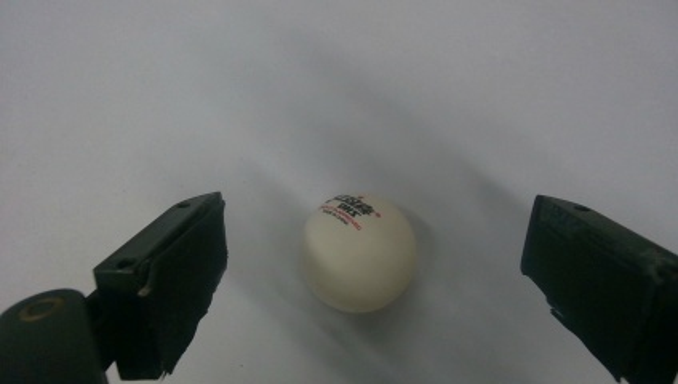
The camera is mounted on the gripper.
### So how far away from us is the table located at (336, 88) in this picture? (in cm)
about 16.1 centimeters

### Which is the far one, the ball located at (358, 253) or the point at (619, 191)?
the point at (619, 191)

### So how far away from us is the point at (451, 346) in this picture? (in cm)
about 13.5 centimeters

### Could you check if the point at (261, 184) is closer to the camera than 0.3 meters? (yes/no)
yes

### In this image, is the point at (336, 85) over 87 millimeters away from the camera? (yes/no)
yes

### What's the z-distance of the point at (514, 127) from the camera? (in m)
about 0.158 meters

